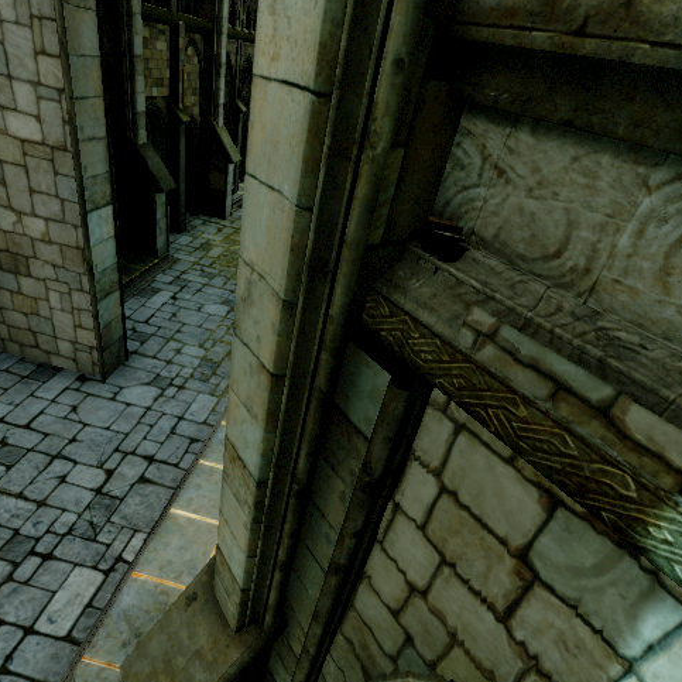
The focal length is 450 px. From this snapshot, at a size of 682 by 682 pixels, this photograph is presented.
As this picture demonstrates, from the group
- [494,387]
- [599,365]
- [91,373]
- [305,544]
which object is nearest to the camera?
[599,365]

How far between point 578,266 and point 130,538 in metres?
7.38

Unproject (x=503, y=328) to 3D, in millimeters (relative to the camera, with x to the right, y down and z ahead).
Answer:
(483, -31, 1371)

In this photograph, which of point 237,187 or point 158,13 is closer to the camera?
point 158,13

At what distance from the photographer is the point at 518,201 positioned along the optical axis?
1.50 meters

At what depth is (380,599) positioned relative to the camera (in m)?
2.10

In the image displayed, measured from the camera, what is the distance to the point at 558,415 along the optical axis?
4.14 ft

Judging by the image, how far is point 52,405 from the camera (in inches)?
343

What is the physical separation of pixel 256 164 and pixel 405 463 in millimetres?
1320

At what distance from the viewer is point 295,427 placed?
2.03m

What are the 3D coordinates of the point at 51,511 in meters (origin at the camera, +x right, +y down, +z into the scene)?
(-4.56, 2.70, 6.79)

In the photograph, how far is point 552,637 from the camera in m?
1.38

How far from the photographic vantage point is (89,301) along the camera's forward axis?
8794 millimetres

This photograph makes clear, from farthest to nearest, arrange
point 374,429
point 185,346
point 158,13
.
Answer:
point 158,13, point 185,346, point 374,429

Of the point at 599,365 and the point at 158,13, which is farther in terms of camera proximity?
the point at 158,13

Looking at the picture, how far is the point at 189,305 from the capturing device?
43.2 feet

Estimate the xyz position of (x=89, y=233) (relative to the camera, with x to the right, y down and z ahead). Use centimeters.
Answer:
(-448, -187, 810)

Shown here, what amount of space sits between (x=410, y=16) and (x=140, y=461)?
833cm

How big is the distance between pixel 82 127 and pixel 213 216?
42.5 ft

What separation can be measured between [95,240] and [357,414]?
8.13 meters

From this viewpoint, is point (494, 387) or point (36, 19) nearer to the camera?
point (494, 387)

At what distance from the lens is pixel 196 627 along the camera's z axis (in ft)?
10.4

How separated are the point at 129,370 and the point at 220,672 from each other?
8.37m
